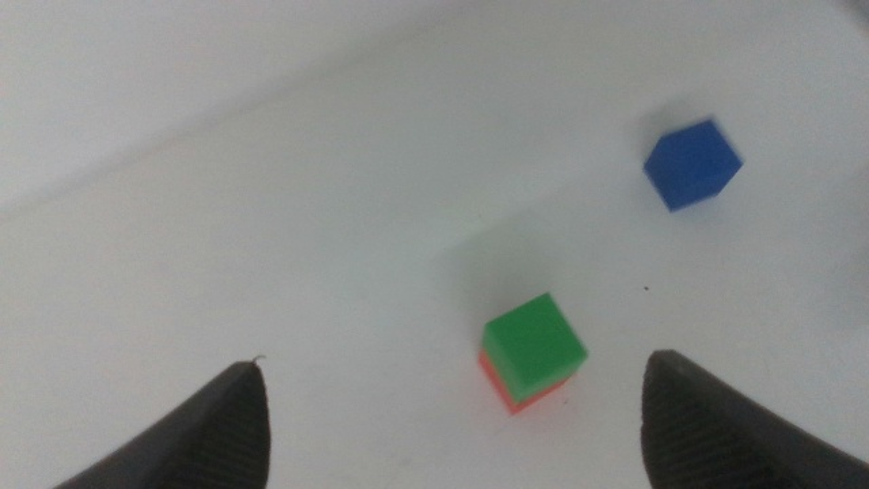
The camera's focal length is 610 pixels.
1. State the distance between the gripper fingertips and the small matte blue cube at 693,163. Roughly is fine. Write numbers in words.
Eighteen inches
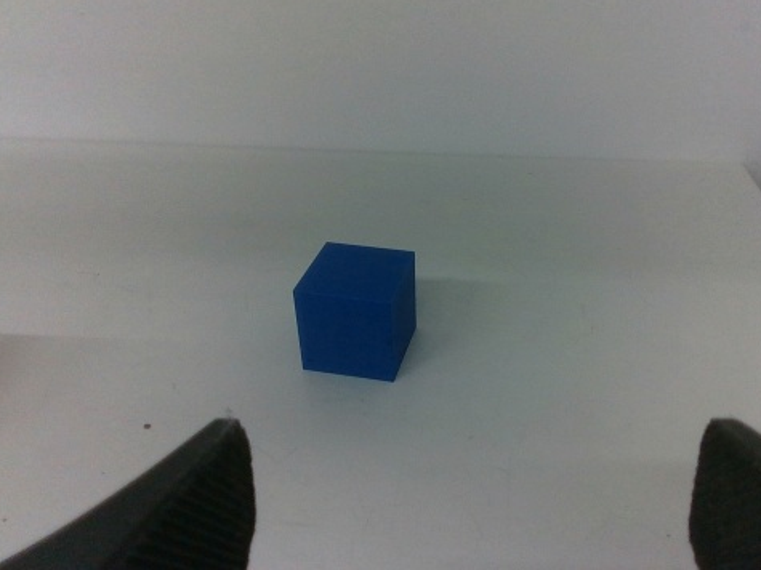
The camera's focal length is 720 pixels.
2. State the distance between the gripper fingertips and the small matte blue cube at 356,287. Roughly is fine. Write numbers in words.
Ten inches
